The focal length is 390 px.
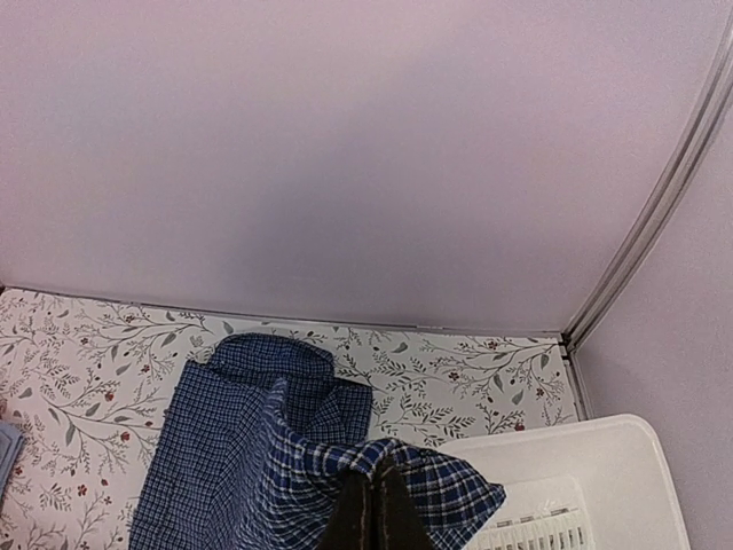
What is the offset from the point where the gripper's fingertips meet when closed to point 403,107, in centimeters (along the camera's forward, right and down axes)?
(28.2, 3.5, -22.2)

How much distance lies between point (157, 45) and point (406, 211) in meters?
0.345

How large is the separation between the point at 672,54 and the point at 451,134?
28.7 cm

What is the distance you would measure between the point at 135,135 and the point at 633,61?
57.5cm

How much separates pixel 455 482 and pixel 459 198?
0.393m

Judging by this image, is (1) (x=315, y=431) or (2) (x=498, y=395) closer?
(1) (x=315, y=431)

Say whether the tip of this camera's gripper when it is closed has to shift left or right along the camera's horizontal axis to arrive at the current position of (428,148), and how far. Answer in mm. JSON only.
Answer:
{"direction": "right", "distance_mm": 64}

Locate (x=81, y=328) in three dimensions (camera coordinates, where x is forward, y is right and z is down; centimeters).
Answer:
(54.6, -49.6, 9.6)

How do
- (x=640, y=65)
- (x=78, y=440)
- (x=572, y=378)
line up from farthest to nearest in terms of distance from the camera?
(x=572, y=378)
(x=78, y=440)
(x=640, y=65)

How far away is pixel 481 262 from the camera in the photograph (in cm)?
52.6

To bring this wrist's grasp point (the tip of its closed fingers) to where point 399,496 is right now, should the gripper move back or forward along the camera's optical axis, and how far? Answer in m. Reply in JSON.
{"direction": "back", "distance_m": 0.021}

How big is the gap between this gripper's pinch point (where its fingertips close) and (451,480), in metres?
0.026

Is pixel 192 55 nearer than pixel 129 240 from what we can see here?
Yes

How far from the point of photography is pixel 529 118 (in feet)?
1.234

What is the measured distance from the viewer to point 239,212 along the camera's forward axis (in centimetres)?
47.3

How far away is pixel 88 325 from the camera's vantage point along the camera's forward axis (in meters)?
0.553

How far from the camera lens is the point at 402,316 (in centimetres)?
61.1

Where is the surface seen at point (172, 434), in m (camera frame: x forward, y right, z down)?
(0.434, -0.255, 0.210)

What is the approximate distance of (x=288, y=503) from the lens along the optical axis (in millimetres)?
104

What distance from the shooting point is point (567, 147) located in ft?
1.300

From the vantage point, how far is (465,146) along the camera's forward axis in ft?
1.330

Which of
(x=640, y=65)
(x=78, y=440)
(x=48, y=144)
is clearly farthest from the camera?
(x=78, y=440)

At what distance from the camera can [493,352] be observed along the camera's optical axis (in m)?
0.594

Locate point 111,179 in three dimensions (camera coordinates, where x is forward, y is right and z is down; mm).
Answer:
(430, -340, -124)

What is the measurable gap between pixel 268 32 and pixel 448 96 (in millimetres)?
190

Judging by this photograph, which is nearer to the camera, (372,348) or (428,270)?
(428,270)
